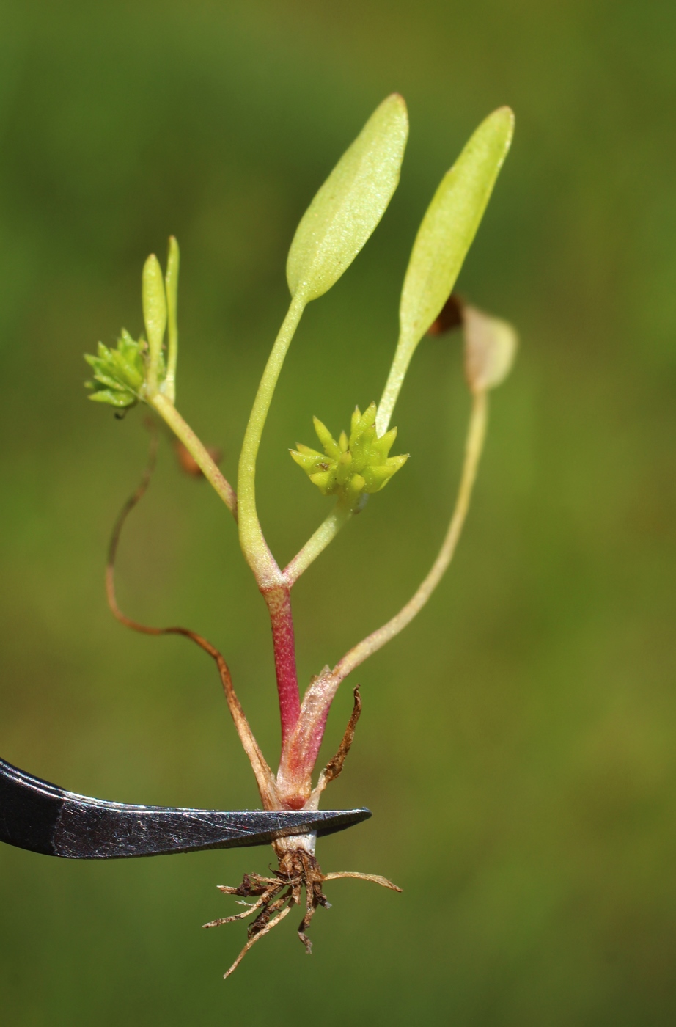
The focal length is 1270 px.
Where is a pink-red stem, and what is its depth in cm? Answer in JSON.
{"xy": [283, 655], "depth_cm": 6.4}
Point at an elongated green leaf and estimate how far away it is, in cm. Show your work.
Location: (444, 243)
Edge pixels: (377, 428), (500, 107)
Size in the image = √((500 - 377)² + (428 - 107)²) = 344 px
Physical size ≈ 1.8 cm
Depth = focal length · physical size / size in the image = 1270 · 1.8 / 344 = 6.6 cm
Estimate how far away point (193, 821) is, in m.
0.063
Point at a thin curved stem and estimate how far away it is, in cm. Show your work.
Location: (404, 616)
Edge pixels: (278, 780), (485, 395)
Size in the image = √((485 - 278)² + (780 - 395)²) = 437 px
Physical size ≈ 2.3 cm
Depth = focal length · physical size / size in the image = 1270 · 2.3 / 437 = 6.7 cm
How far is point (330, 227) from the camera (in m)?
0.065
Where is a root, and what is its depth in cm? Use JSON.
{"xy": [287, 898], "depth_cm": 6.6}
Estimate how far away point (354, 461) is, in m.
0.062
